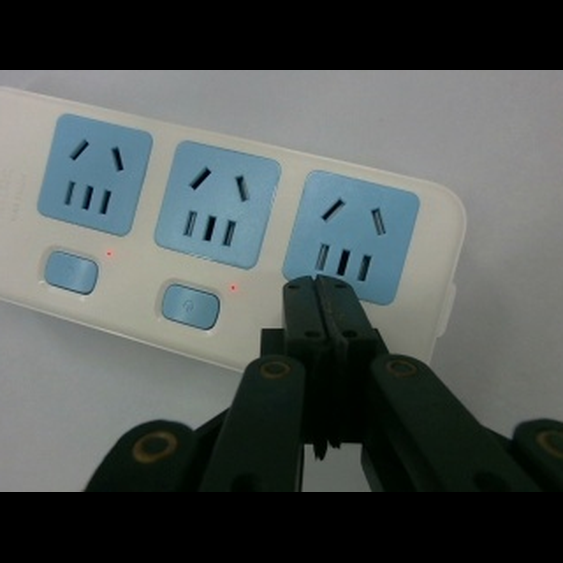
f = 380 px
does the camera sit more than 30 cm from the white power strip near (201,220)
no
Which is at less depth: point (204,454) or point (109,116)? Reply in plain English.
In this photo, of point (204,454) and point (109,116), the one closer to the camera is point (204,454).
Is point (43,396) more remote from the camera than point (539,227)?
yes
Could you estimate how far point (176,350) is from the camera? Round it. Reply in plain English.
As far as I can tell, point (176,350) is 12 cm from the camera.
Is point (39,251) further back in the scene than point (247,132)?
no
